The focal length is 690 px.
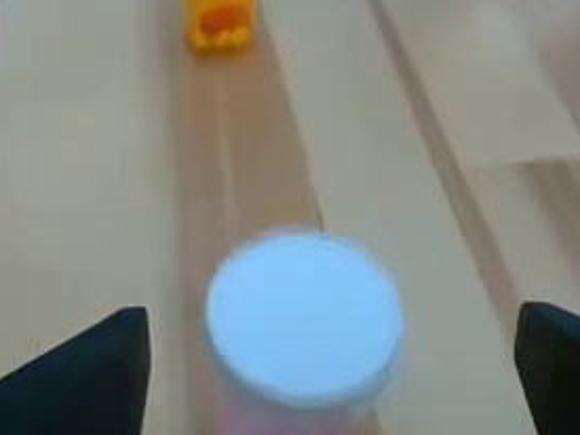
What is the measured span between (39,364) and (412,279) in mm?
109

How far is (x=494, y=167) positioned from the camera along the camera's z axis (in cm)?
20.1

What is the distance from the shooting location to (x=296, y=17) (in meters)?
0.239

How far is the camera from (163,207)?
0.179m

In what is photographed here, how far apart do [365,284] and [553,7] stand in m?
0.209

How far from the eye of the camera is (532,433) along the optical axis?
0.489ft

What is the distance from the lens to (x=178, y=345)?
0.154 m

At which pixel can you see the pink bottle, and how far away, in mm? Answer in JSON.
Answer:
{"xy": [296, 368], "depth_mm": 85}

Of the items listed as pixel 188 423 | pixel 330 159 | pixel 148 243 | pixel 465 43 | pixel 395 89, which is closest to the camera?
pixel 188 423

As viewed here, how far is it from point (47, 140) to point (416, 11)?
0.454ft

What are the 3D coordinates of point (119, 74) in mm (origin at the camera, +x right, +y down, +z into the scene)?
(-53, -44, 210)

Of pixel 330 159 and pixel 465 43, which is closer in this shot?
pixel 330 159

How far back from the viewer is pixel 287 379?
0.275ft

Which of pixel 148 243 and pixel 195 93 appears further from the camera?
pixel 195 93

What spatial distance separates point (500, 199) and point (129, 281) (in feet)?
0.342

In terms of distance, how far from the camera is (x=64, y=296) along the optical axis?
0.159 m

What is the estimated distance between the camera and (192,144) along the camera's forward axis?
0.638 ft

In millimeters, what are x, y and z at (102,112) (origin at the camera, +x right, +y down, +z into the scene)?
(-55, -31, 199)
